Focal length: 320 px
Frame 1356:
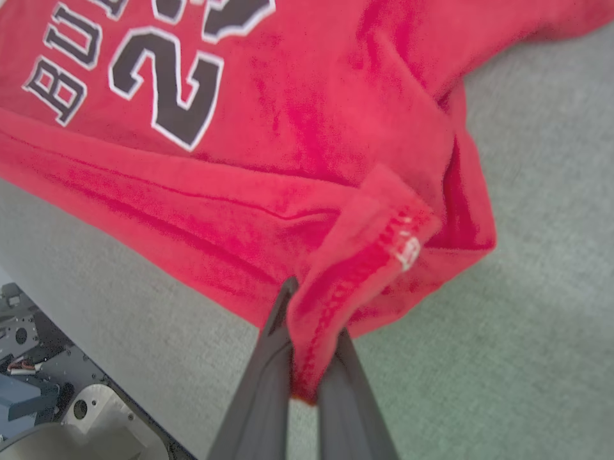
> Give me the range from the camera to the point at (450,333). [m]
about 0.123 m
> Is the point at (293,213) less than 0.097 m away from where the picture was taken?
no
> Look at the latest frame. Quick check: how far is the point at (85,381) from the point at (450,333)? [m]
about 0.426 m
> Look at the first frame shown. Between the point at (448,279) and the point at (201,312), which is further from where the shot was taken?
the point at (201,312)
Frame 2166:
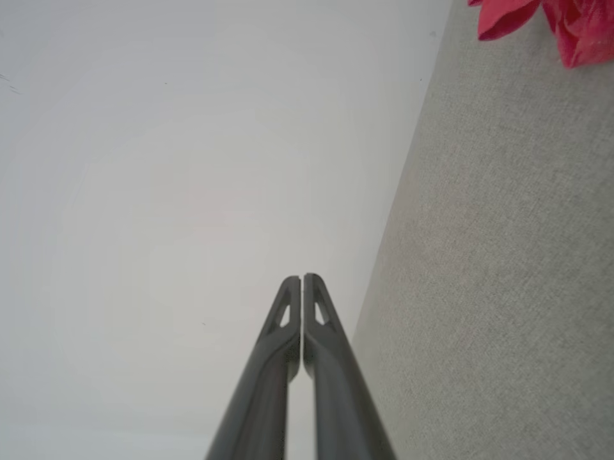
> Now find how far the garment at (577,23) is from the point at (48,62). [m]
about 0.595 m
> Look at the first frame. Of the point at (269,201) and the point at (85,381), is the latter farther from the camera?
yes
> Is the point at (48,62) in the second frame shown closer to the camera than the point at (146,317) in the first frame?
no
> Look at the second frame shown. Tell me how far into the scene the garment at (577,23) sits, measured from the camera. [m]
about 0.156 m
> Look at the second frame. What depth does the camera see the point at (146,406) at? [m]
about 0.724 m
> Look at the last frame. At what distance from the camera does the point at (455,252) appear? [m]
about 0.252 m
